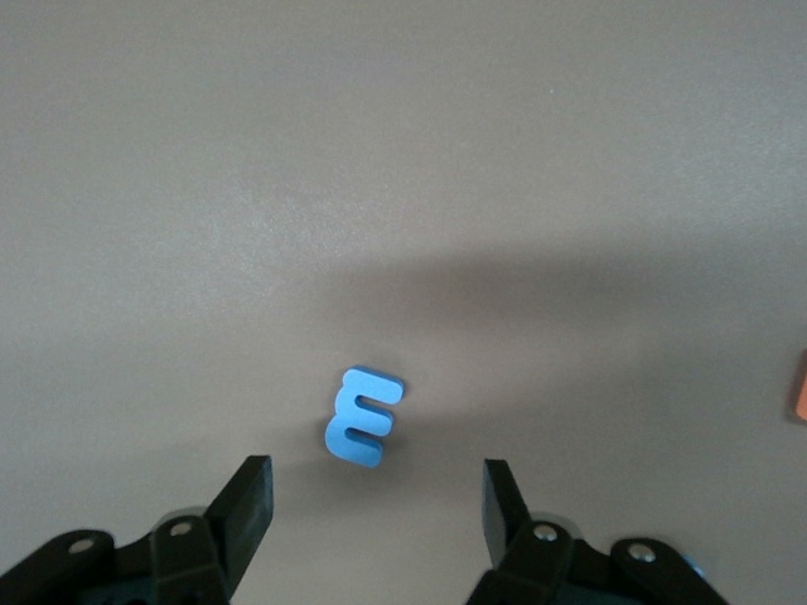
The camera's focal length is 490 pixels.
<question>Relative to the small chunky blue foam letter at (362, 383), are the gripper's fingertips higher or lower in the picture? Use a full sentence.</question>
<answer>The gripper's fingertips are lower in the picture.</answer>
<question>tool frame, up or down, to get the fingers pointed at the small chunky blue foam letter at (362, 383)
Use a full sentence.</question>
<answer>To aim directly at the small chunky blue foam letter at (362, 383), the end effector must shift, in its own frame, up.</answer>
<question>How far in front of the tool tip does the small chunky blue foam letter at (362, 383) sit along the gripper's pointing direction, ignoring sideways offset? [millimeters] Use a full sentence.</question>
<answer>The forward offset of the small chunky blue foam letter at (362, 383) from the gripper's fingertips along the gripper's axis is 34 mm.</answer>
